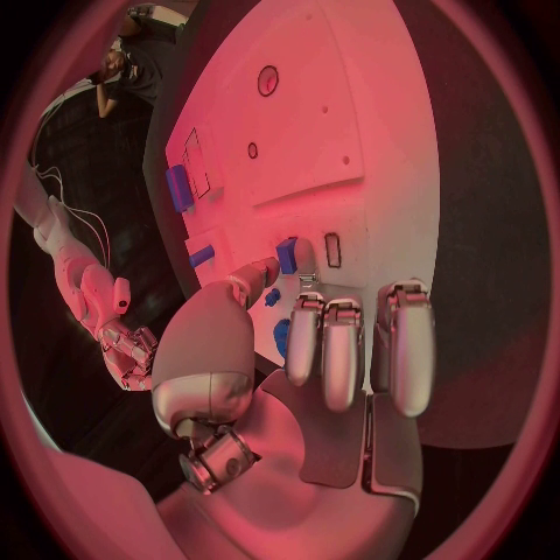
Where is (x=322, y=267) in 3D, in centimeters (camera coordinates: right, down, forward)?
(3.3, -0.8, 12.8)

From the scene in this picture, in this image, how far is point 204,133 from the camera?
5.43 inches

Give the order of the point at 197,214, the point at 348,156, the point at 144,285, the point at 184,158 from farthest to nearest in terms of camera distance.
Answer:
the point at 144,285, the point at 197,214, the point at 184,158, the point at 348,156

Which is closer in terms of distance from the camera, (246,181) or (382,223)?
(382,223)

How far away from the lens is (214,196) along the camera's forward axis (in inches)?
7.24

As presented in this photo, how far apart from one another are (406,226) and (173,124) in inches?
13.75

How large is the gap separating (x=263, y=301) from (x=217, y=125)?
18.2 cm

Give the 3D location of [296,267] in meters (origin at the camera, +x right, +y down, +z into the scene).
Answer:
(0.012, -0.008, 0.132)

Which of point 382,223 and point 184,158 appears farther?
point 184,158

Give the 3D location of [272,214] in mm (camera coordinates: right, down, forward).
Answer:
(-10, -49, 142)

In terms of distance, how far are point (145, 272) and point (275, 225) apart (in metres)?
1.015

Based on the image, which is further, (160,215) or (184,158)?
(160,215)

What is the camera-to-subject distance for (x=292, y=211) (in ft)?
0.422

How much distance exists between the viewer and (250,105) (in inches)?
4.04

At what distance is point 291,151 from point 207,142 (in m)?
0.112

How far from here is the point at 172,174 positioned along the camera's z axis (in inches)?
7.14

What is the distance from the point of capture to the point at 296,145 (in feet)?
0.319

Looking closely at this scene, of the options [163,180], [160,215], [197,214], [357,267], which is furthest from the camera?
[160,215]

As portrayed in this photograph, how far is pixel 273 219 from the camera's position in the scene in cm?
13.9

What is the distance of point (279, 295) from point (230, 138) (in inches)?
5.80

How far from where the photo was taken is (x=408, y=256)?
0.088 m

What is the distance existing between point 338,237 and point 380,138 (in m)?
0.062

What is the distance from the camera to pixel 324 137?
85mm
